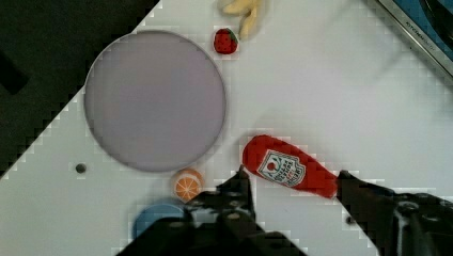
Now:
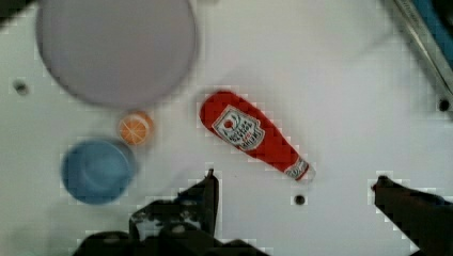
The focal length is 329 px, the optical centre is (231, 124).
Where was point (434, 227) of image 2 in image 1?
on the gripper
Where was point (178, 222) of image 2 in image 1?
on the gripper
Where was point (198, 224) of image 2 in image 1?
on the gripper
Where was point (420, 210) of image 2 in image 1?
on the gripper
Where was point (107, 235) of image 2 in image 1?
on the gripper
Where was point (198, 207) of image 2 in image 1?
on the gripper
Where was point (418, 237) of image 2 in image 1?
on the gripper
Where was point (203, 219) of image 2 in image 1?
on the gripper
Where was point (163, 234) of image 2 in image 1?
on the gripper
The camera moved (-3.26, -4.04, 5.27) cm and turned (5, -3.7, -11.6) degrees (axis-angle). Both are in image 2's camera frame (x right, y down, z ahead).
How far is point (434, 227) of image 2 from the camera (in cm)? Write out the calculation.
Same point in image 1: it moves with the camera, so can't triangulate
Estimated depth ≈ 12.8 cm
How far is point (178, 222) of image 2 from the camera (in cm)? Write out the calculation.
Same point in image 1: it moves with the camera, so can't triangulate
Estimated depth ≈ 10.5 cm
